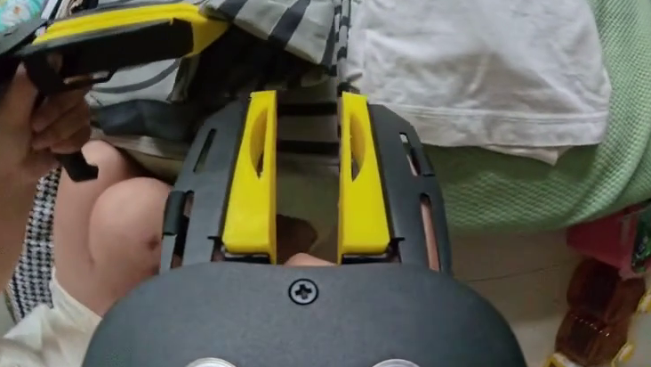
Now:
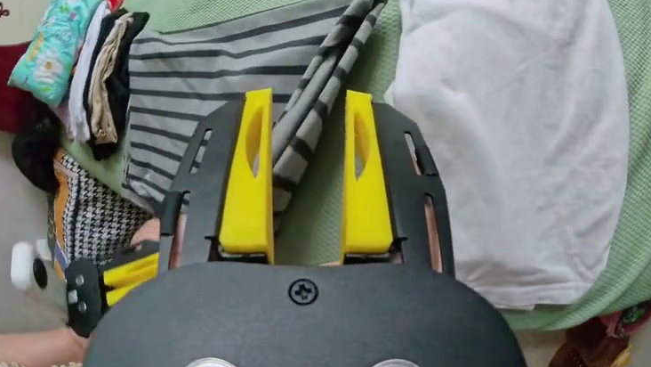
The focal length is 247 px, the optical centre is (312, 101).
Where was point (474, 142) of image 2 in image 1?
out of view
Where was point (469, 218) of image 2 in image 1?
[444, 10]
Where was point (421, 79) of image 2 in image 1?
out of view
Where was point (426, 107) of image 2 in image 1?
out of view
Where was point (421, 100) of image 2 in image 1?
out of view
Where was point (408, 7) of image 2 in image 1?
out of view
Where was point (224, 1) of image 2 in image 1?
out of view
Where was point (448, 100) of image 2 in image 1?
out of view
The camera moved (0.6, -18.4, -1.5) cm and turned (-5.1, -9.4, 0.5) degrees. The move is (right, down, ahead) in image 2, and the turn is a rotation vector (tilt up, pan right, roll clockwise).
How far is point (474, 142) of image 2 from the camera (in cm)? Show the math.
Match in image 1: out of view, so can't triangulate
Estimated depth ≈ 16.5 cm
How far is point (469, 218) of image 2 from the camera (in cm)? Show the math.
Match in image 1: (444, 10)
Lens distortion: too large to triangulate
Estimated depth ≈ 16.5 cm
